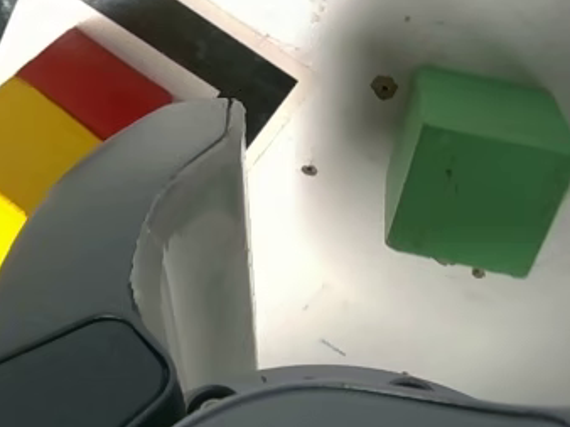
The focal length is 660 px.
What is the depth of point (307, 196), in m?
0.228
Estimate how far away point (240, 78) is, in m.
0.210
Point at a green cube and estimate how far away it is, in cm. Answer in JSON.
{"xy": [486, 151], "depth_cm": 16.2}
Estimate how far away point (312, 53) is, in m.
0.201
